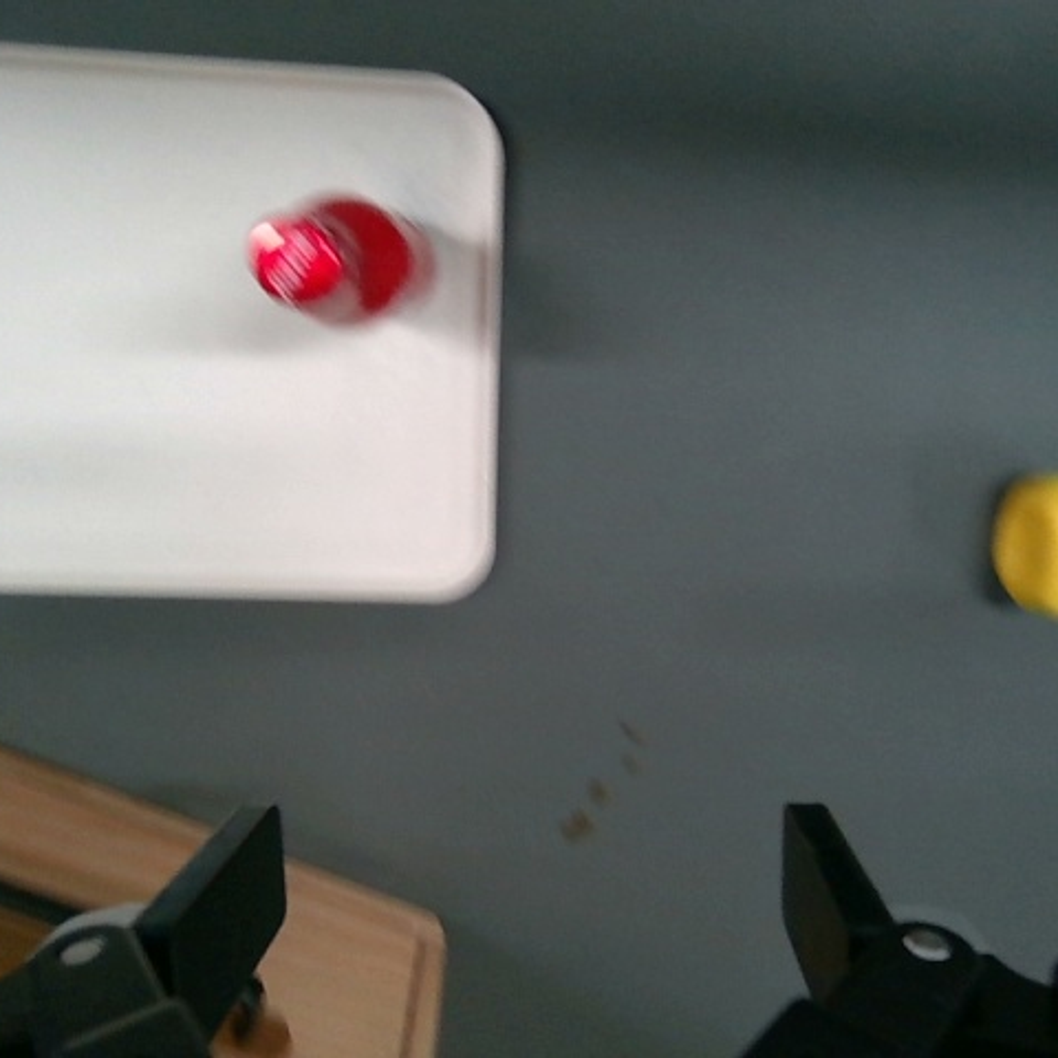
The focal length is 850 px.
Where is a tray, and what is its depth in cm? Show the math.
Location: (126, 463)
Edges: (173, 595), (184, 60)
Apparent span = sqrt((184 - 173)**2 + (595 - 60)**2) = 535 px
Physical span ~ 27.5 cm
Depth = focal length * physical span / apparent span = 850 * 27.5 / 535 = 43.7 cm
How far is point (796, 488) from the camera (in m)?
0.490
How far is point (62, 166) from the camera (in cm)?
40.9
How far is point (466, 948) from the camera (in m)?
0.564
